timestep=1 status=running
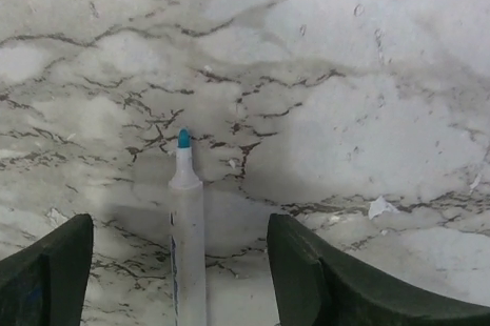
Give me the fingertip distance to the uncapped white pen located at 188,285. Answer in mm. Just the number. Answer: 29
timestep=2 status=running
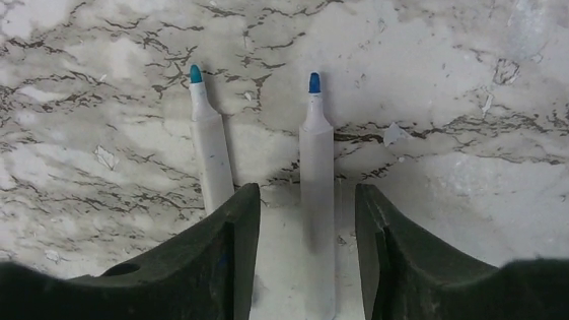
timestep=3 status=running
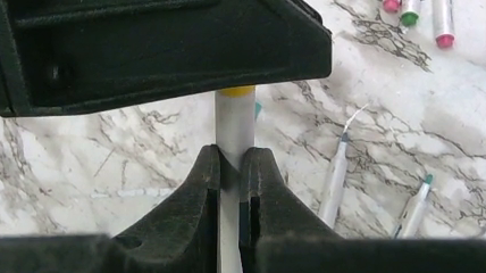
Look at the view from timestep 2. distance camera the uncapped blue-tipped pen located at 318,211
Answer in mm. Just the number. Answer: 155
